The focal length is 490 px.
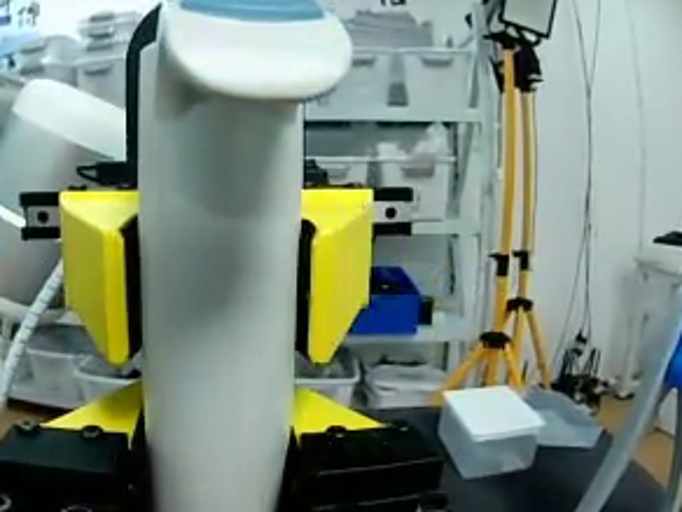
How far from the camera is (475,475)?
0.554 meters

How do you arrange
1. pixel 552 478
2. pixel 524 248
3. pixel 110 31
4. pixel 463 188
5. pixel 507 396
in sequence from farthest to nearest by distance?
pixel 463 188
pixel 524 248
pixel 110 31
pixel 507 396
pixel 552 478

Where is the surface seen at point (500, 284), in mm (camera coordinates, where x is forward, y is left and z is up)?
(1782, -605, -112)

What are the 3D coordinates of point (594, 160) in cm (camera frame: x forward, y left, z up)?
(242.3, -142.2, 46.7)

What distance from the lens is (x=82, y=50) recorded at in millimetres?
1689

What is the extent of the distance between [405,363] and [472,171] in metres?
0.925

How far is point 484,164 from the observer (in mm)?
1821

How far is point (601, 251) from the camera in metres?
2.492

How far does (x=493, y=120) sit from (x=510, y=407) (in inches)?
55.90

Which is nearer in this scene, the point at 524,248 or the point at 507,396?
the point at 507,396

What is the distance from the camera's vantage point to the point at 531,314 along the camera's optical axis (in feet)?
6.727

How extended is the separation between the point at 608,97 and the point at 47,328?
323.2 centimetres

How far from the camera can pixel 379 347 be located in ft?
7.687

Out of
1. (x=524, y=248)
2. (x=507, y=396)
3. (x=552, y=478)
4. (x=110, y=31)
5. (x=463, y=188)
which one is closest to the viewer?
(x=552, y=478)

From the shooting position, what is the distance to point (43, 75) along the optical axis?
1.661 metres

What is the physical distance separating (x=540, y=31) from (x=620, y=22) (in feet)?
4.252

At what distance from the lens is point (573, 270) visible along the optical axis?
247.7cm

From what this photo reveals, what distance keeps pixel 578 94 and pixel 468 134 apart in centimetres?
84.7

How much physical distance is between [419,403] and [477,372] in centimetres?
26.5

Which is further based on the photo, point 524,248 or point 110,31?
point 524,248

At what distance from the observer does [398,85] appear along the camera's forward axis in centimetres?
181.2

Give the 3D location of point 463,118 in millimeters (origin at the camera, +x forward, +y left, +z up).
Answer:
(1808, -488, 508)

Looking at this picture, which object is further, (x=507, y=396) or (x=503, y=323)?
(x=503, y=323)
